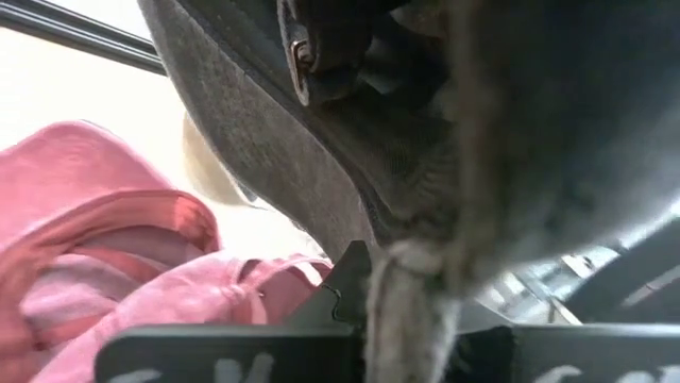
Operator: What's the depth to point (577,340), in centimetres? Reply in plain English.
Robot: Maybe 3.6 cm.
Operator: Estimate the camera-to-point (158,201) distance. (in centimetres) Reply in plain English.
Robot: Roughly 26.1 cm.
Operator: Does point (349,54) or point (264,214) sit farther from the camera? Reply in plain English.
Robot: It's point (264,214).
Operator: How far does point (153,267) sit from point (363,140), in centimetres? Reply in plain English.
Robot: The distance is about 25.9 cm.
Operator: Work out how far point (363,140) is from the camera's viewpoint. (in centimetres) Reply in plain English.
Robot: Approximately 9.0 cm.
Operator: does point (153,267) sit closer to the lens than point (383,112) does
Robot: No.
